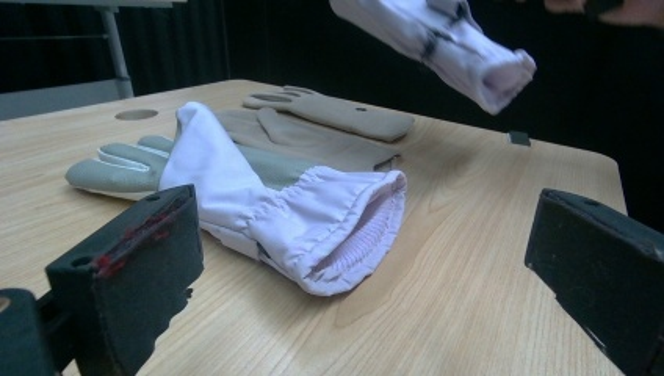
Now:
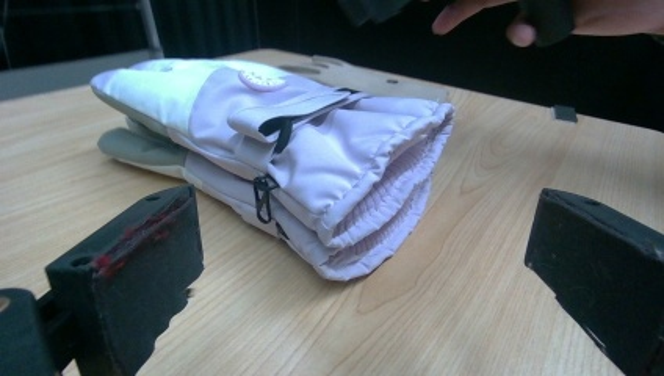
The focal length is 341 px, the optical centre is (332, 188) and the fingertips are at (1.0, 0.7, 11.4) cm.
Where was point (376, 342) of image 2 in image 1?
[355, 354]
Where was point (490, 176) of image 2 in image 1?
[456, 195]
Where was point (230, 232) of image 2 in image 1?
[207, 253]
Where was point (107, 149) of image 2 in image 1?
[74, 180]
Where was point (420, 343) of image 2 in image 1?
[397, 353]
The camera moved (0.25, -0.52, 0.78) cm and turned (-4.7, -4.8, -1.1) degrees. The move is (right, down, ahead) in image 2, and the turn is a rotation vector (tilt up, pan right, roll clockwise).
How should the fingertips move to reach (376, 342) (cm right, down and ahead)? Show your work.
Same point in image 1: (355, 354)
Lens distortion: small
Corrected for the turn = (355, 354) rotated by (4.7, 4.8, 1.1) degrees = (380, 323)
Parallax in y = 323 - 342 = -19 px
Pixels from centre = 323 - 188 = 135 px
Depth = (focal length * move down - pixels from centre * move ahead) / parallax = (341 * (-0.52) - 135 * 0.78) / (-19) = (-177.32 - 105.3) / (-19) = -282.62 / (-19) = 14.9 cm
Right of the camera = (x - centre x) * depth / focal length = (376 - 332) * 14.9 / 341 = 1.9 cm
Down from the camera = (y - centre y) * depth / focal length = (342 - 188) * 14.9 / 341 = 6.7 cm
Offset = (right, down, depth) - fingertips = (1.9, 6.7, 14.9) - (1.0, 0.7, 11.4) = (0.9, 6.0, 3.5) cm
Between the fingers? no
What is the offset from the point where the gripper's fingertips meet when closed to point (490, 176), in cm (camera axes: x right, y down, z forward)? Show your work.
Same point in image 1: (456, 195)
Lens distortion: small
Corrected for the turn = (456, 195) rotated by (4.7, 4.8, 1.1) degrees = (490, 169)
Parallax in y = 169 - 176 = -7 px, too small to triangulate
Depth by eye: about 26.2 cm
Right of the camera: about 12.3 cm
Down from the camera: about -0.9 cm
Offset = (right, down, depth) - fingertips = (12.3, -0.9, 26.2) - (1.0, 0.7, 11.4) = (11.3, -1.6, 14.8) cm
Between the fingers? no
